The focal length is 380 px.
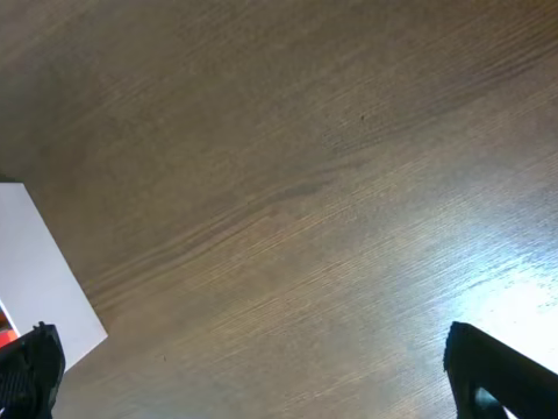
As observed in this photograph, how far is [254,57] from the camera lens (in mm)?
362

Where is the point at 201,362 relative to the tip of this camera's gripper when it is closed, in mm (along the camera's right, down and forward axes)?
(-70, 121, 284)

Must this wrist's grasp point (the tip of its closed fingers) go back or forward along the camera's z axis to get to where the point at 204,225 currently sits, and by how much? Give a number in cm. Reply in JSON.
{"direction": "forward", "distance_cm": 27.6}

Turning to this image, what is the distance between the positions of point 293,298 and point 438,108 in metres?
0.225

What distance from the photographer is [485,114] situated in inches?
14.27

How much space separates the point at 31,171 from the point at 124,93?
12.9 centimetres

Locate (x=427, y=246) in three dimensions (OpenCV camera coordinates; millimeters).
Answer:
(139, 35, 369)

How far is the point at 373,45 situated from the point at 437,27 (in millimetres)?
59

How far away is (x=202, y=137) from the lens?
36.6cm

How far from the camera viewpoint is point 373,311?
14.69 inches

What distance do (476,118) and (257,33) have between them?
21.9cm

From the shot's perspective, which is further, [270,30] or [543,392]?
[270,30]

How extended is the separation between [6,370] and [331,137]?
1.078 ft

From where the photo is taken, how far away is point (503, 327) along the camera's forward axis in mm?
372

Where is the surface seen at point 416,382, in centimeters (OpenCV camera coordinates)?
(13.2, 16.7, 37.6)

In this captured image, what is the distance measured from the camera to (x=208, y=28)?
1.183 ft

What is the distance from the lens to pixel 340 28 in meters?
0.360

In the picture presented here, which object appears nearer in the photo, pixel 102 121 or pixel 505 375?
pixel 505 375

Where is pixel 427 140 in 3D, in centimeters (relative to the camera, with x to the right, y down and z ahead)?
(13.7, -6.5, 36.4)

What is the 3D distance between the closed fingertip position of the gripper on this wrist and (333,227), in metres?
0.282

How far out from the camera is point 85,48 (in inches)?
14.29

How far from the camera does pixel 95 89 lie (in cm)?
36.5

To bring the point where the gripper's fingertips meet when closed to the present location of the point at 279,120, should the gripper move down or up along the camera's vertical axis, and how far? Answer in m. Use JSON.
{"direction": "up", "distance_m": 0.120}

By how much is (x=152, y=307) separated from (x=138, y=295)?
0.019m

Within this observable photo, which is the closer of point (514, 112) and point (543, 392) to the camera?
point (543, 392)
